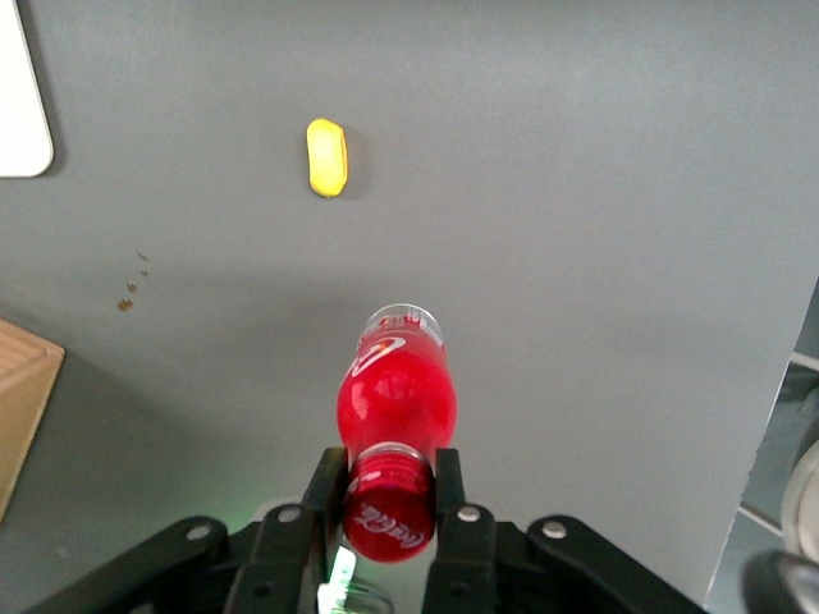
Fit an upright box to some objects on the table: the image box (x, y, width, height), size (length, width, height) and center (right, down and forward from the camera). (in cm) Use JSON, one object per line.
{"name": "yellow object", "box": [307, 118, 41, 80], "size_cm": [8.1, 3.9, 4.4], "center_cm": [-8.9, -16.6, 55.0]}

